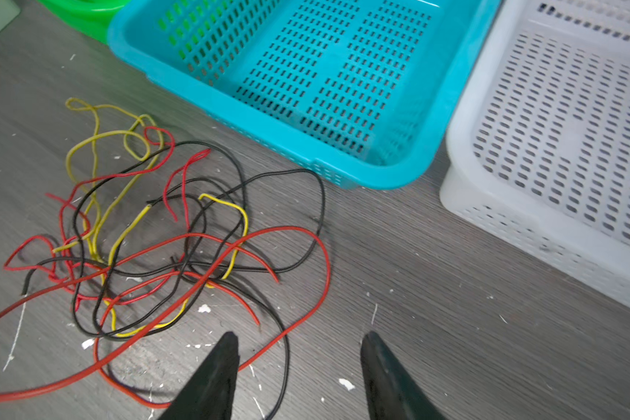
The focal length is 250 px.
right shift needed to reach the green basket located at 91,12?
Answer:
No
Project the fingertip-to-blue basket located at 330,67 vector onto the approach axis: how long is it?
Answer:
Depth-wise, along the approach, the blue basket located at 330,67 lies in front of the fingers by 27.0 cm.
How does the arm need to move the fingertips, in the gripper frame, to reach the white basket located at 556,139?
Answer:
Seen from the gripper's frame, the fingertips reach the white basket located at 556,139 by moving 26.4 cm to the right, 2.9 cm up and 19.8 cm forward.
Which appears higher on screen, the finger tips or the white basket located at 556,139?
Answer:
The white basket located at 556,139 is higher in the image.
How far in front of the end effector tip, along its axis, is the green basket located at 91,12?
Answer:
Along where the gripper points, the separation between its tips and the green basket located at 91,12 is 19.5 cm.
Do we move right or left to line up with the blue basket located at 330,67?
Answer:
To reach the blue basket located at 330,67, the hand has to go right.
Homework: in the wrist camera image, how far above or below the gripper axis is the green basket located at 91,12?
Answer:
In the wrist camera image, the vertical offset of the green basket located at 91,12 from the gripper's pointing line is 13.1 cm up.
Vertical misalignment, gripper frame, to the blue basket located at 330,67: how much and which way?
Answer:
From the hand camera's perspective, the blue basket located at 330,67 is offset from the gripper centerline by 9.2 cm up.
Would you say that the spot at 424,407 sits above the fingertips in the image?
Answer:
No.
